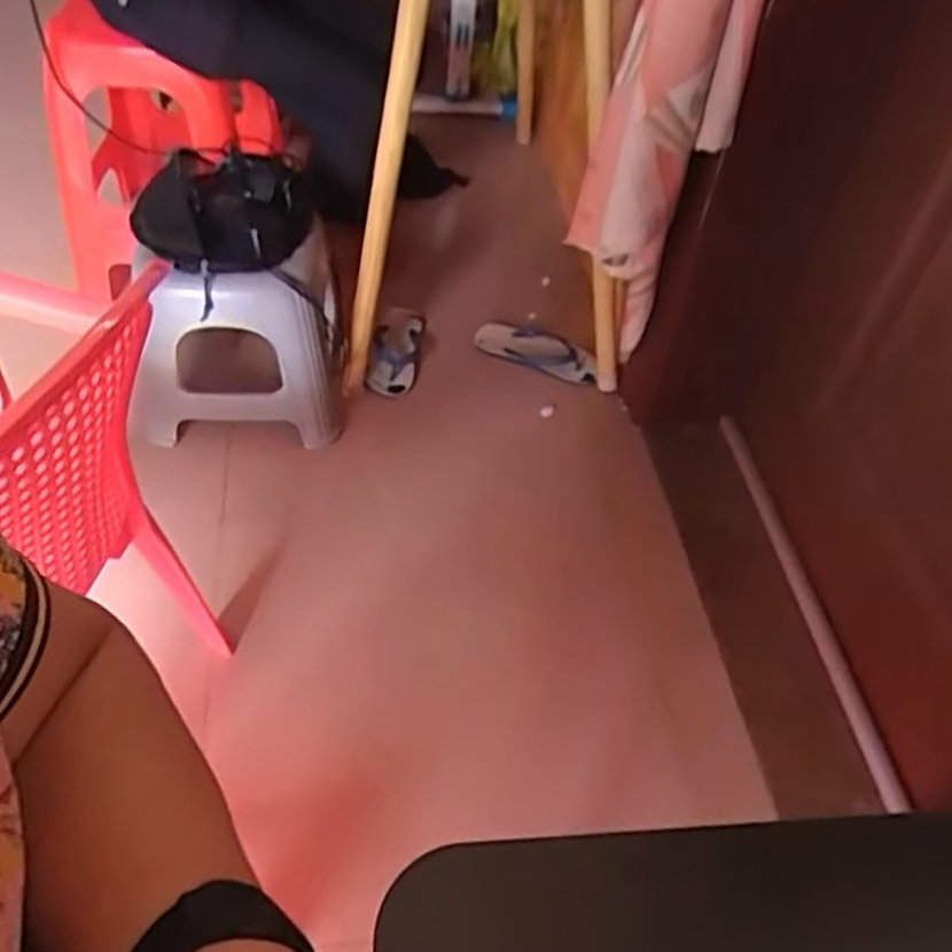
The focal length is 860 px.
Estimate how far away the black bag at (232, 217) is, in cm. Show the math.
Opposite edges: (130, 212), (314, 212)
Physical size ≈ 26.6 cm
Size in the image = 314 − 130 = 184 px
Distance from the camera = focal length × physical size ÷ size in the image = 860 × 26.6 ÷ 184 = 124.3 cm
